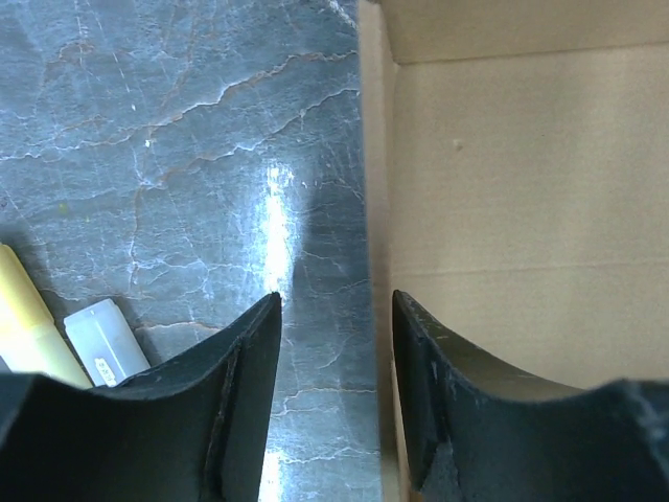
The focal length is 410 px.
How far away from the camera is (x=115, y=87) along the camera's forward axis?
15.9 centimetres

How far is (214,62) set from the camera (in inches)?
6.11

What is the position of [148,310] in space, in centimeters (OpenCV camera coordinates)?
(-8.3, 2.5, 17.8)

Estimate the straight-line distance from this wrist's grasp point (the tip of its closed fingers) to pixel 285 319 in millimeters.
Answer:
35

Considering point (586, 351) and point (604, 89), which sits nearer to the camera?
point (604, 89)

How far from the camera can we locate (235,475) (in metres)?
0.09

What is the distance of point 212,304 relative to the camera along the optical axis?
0.18 metres

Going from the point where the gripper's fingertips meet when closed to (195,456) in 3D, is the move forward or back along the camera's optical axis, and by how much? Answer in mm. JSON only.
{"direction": "back", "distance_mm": 86}

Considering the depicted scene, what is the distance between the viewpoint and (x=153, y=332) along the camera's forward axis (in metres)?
0.18

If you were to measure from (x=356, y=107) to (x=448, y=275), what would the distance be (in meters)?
0.07

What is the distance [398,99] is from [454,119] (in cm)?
2.1

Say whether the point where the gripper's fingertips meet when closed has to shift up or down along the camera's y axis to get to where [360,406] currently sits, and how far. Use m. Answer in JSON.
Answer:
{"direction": "down", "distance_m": 0.050}

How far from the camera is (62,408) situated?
1.48 inches

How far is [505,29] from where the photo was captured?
0.13 metres

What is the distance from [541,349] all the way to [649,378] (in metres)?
0.05

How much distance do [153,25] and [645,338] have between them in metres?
0.23

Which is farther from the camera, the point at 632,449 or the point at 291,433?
the point at 291,433

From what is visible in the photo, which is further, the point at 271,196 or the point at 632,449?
the point at 271,196

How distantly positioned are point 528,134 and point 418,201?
46 mm

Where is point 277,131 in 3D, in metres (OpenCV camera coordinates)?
(-0.024, -0.047, 0.159)

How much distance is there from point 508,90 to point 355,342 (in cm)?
11.4

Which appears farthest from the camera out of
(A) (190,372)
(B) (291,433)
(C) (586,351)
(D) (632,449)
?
(B) (291,433)

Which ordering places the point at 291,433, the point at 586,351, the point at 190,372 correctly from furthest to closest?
1. the point at 291,433
2. the point at 586,351
3. the point at 190,372

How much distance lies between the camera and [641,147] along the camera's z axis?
0.484ft

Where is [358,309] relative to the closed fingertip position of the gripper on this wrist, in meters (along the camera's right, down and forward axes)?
(0.009, 0.005, 0.024)

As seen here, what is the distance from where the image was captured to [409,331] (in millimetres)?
110

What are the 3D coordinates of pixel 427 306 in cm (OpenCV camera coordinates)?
(3.5, 2.2, 16.5)
